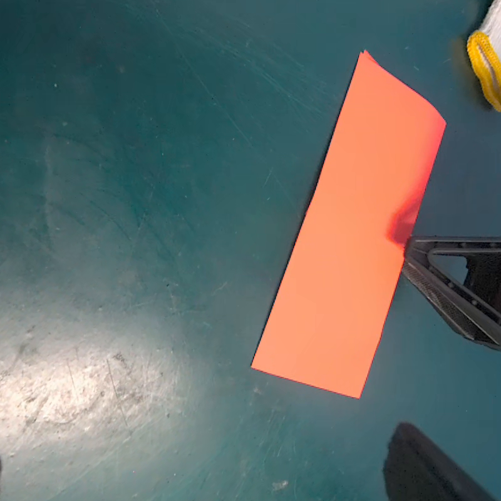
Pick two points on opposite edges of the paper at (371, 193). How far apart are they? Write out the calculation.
Actual size ~ 20.4 cm
Opposite edges: (305, 383), (408, 88)
Size in pixels = sqrt((408 - 305)**2 + (383 - 88)**2) = 312 px
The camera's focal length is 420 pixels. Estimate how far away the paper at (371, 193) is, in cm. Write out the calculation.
Distance from the camera = focal length * actual size / size in pixels = 420 * 20.4 / 312 = 27.5 cm
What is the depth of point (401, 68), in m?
0.290
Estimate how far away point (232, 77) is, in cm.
22.1
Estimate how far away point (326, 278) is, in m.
0.280
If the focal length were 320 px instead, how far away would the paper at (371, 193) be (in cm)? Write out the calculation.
Distance from the camera = focal length * actual size / size in pixels = 320 * 20.4 / 312 = 20.9 cm
